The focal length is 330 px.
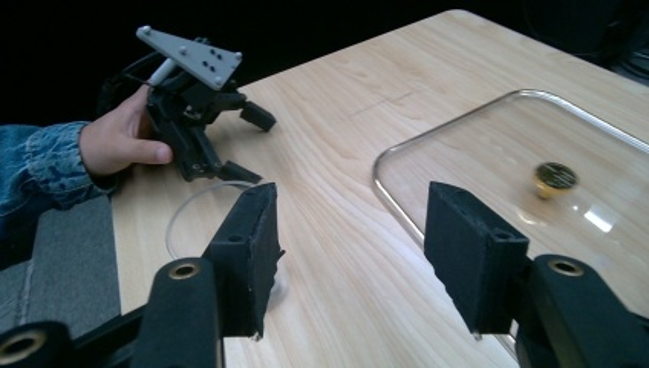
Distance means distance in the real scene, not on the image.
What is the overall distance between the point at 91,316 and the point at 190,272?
1.191 m

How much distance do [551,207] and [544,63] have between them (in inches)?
9.78

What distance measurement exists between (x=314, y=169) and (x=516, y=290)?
29.7 centimetres

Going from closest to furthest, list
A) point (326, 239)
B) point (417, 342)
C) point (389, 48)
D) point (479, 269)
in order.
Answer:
point (479, 269) < point (417, 342) < point (326, 239) < point (389, 48)

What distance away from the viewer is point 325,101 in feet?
1.446

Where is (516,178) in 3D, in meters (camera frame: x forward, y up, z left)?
(0.322, 0.005, -0.187)

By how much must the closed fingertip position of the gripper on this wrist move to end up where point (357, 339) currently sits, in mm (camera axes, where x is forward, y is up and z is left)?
(129, -107, -16)

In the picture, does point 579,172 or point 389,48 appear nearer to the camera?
point 579,172

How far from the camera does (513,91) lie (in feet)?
1.320

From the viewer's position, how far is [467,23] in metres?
0.536

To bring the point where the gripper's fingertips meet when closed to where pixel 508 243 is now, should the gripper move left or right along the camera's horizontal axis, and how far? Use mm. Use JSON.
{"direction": "right", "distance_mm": 30}

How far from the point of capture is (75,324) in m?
0.968

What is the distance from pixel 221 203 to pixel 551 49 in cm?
48.5

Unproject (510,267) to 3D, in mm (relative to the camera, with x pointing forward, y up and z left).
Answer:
(72, -18, -40)

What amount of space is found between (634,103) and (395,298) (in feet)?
1.186

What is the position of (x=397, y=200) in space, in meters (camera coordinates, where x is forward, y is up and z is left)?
(0.320, -0.016, -0.070)

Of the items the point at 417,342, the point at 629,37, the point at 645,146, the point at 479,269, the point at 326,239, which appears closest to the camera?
the point at 479,269

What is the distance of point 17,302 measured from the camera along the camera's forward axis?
1.035 m

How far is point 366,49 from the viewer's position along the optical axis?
20.40 inches

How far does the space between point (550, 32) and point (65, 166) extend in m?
1.710

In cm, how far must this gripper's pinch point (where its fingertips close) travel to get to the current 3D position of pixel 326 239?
19.3

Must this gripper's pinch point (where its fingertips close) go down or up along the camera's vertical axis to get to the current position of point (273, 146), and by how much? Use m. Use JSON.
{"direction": "up", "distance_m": 0.050}

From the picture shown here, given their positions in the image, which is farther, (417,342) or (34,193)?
(34,193)

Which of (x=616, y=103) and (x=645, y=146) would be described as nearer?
(x=645, y=146)

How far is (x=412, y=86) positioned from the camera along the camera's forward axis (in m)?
0.440

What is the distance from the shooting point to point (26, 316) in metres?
1.001

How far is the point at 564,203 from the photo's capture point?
0.298 metres
